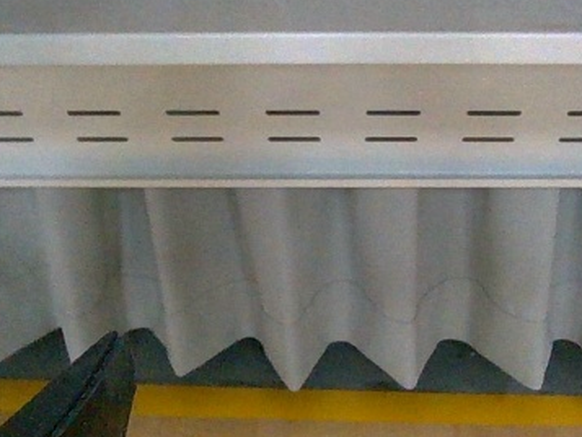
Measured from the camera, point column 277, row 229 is 28.0 in away.
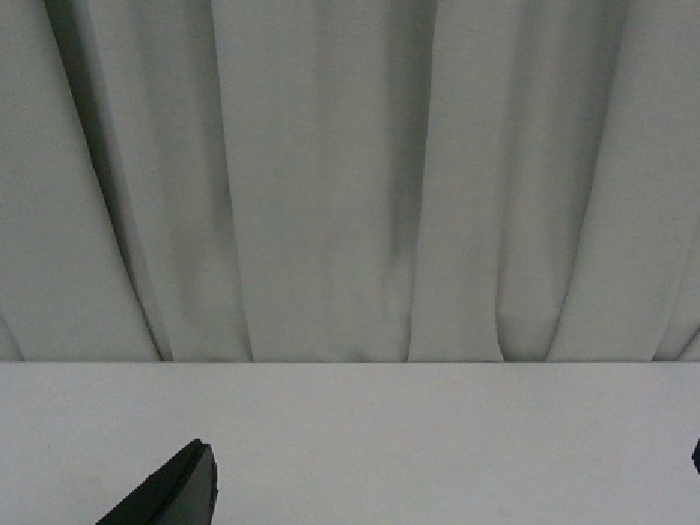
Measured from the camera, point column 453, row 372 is 21.2 in away.
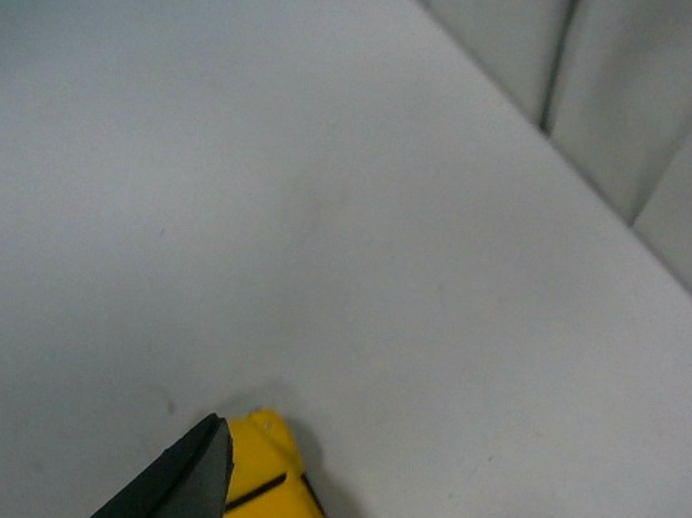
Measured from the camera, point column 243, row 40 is 16.0 in away.
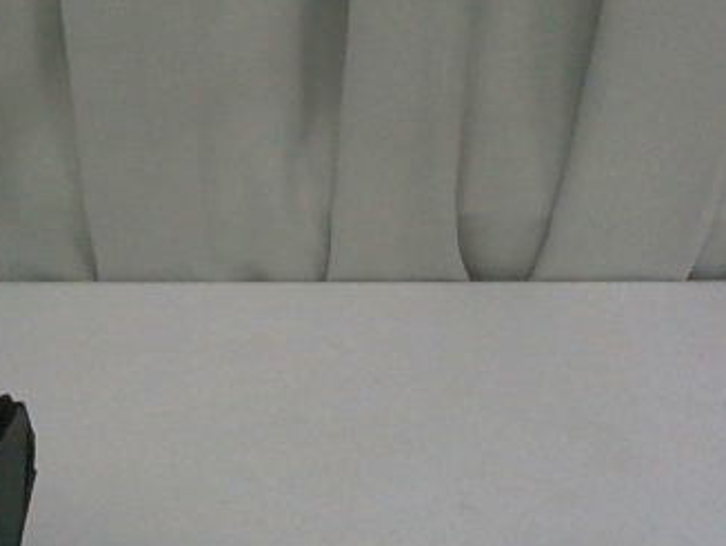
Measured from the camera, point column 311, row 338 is 20.4 in away.
